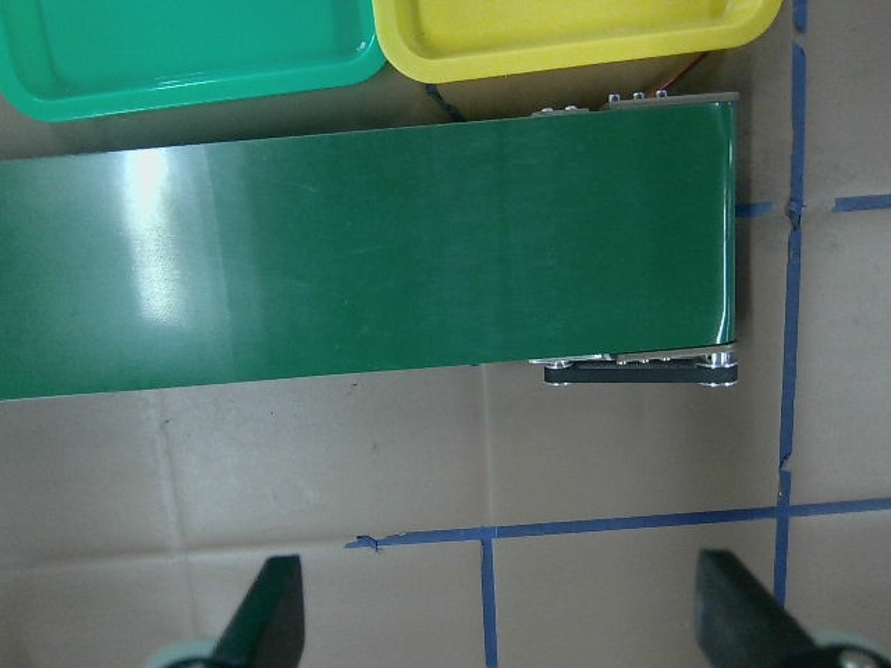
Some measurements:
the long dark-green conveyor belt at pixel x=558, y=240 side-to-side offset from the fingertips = 2.2 inches to the right.
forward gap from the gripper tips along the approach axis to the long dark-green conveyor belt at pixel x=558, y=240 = 9.7 inches.
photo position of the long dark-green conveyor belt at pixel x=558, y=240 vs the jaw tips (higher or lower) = Higher.
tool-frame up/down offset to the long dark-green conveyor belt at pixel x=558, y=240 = 3.7 inches up.
